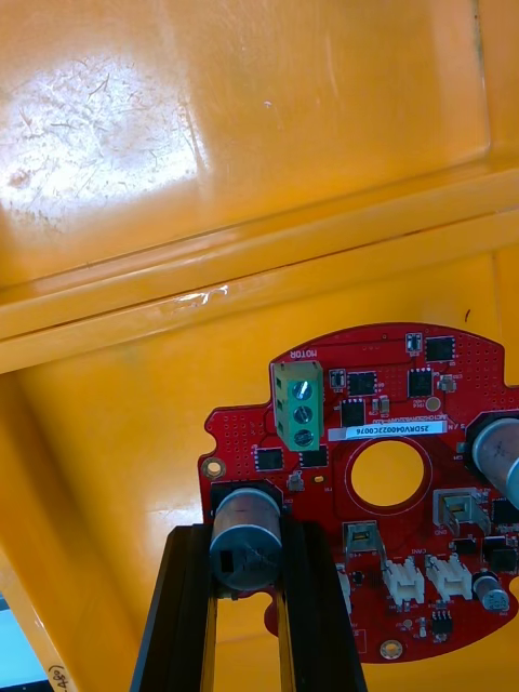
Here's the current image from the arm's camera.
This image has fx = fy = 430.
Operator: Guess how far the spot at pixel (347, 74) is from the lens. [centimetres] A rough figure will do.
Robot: 22
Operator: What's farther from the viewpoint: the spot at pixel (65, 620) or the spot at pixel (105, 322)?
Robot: spot at pixel (65, 620)
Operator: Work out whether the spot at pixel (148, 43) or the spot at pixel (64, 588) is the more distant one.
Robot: spot at pixel (64, 588)
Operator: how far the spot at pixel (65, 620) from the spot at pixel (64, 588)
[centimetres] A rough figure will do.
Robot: 2
